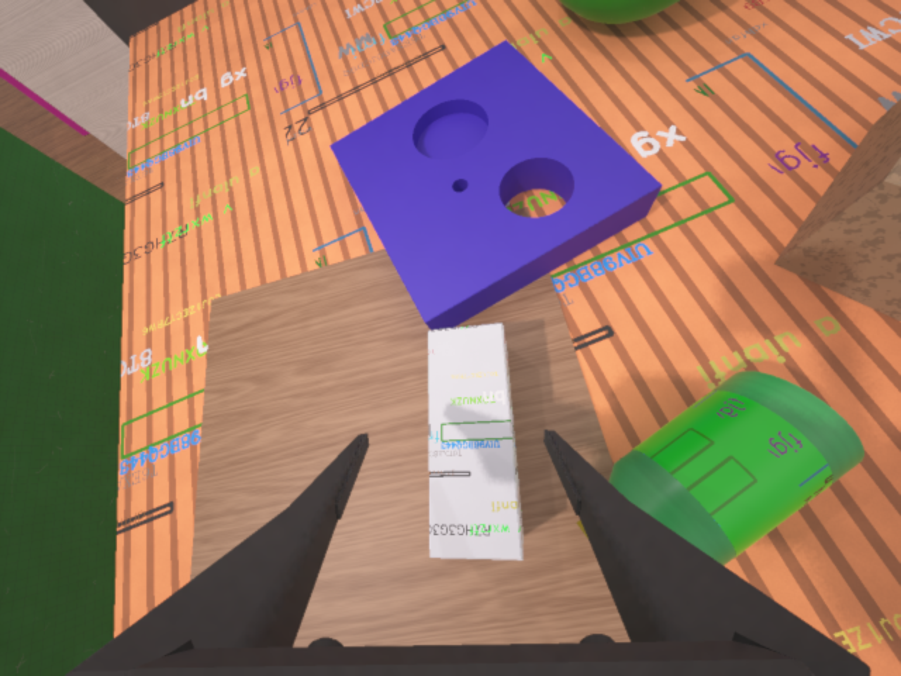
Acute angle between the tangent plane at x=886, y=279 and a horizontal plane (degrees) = 90
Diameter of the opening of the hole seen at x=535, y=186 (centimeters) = 4.5
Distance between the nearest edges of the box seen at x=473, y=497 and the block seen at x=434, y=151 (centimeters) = 1.1
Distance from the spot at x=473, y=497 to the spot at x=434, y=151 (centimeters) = 23.2
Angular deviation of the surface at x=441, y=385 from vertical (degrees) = 90
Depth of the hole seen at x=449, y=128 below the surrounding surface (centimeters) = 1.1
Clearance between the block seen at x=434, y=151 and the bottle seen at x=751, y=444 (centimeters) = 10.2
